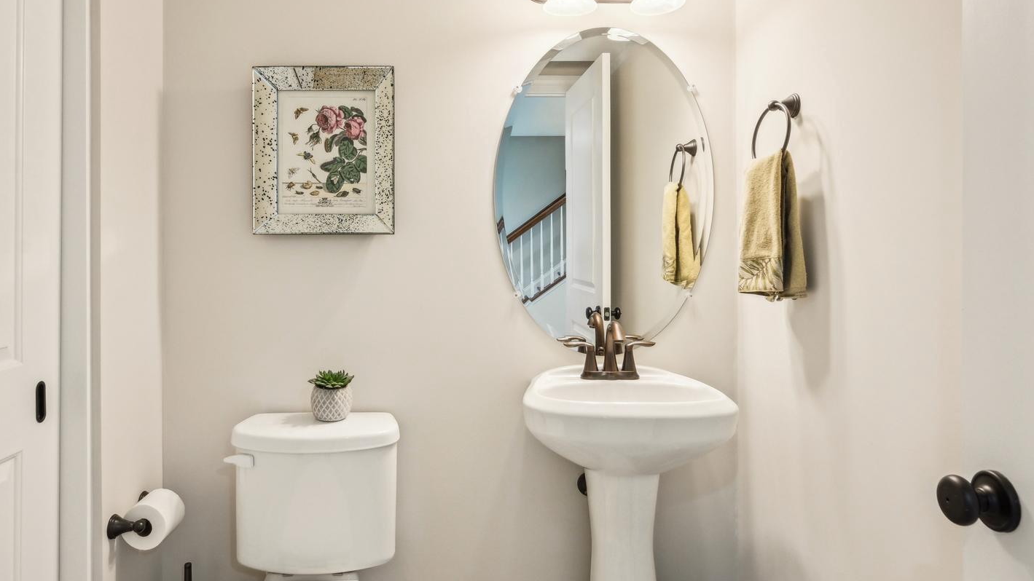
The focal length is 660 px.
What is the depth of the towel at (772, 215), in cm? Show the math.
Edge pixels: (773, 154), (772, 299)
Actual size ~ 32.8 cm
Size in the image = sqrt((773 - 772)**2 + (299 - 154)**2) = 145 px
Distance = focal length * actual size / size in the image = 660 * 32.8 / 145 = 149.3 cm
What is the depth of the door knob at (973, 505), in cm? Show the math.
Edge pixels: (937, 501), (1020, 501)
Actual size ~ 9.2 cm
Size in the image = 1020 - 937 = 83 px
Distance = focal length * actual size / size in the image = 660 * 9.2 / 83 = 73.2 cm
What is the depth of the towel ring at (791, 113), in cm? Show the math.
Edge pixels: (799, 95), (753, 158)
Actual size ~ 17.7 cm
Size in the image = sqrt((799 - 753)**2 + (158 - 95)**2) = 78 px
Distance = focal length * actual size / size in the image = 660 * 17.7 / 78 = 149.8 cm
